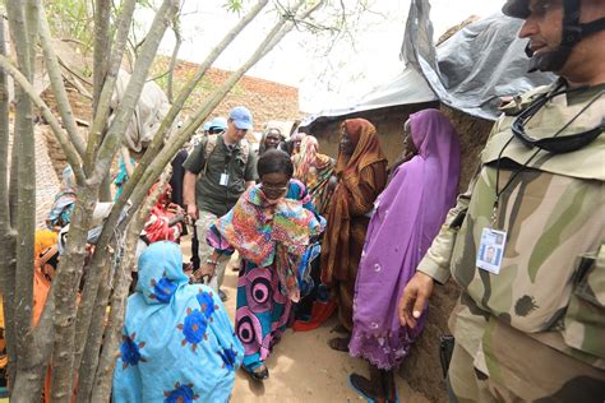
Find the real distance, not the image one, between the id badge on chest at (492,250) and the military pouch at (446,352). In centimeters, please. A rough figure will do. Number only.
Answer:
41
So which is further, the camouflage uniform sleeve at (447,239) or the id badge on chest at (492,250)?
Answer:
camouflage uniform sleeve
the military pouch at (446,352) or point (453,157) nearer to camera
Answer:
military pouch at (446,352)
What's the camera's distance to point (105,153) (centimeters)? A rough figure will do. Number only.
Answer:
68
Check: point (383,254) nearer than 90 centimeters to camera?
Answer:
no
